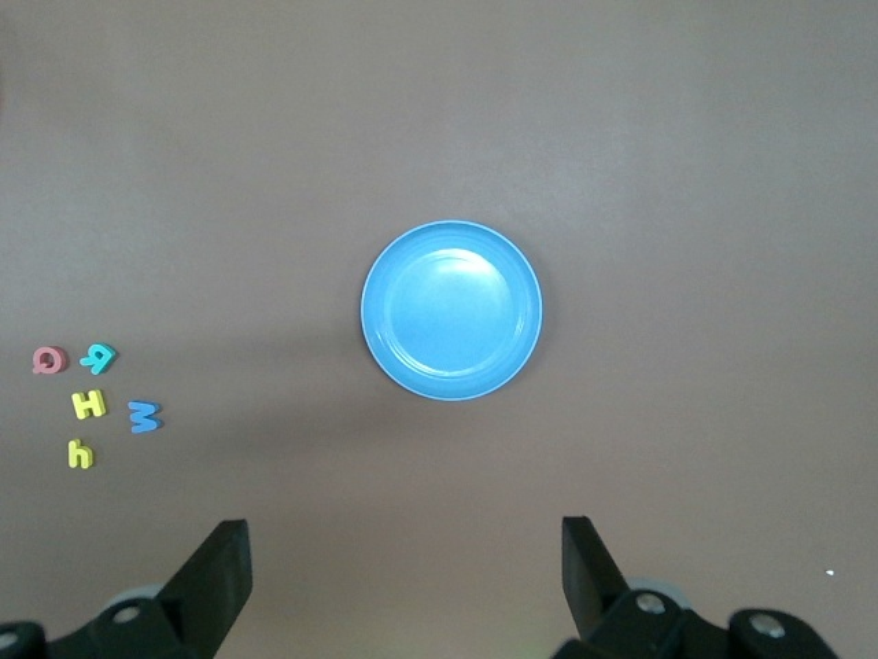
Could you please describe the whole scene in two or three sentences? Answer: A round blue plate sits near the middle of a plain grey-brown surface. To the left is a small group of colourful letter shapes in pink, teal, yellow and blue. Two black gripper fingers reach in from the bottom edge of the picture.
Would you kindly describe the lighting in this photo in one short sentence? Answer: The lighting is soft and somewhat dim, with gentle reflections on the surface.
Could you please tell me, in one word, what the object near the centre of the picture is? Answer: Plate
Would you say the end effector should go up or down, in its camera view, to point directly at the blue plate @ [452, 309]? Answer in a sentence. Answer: From the wrist cam's viewpoint, getting the tool on the blue plate @ [452, 309] means going up.
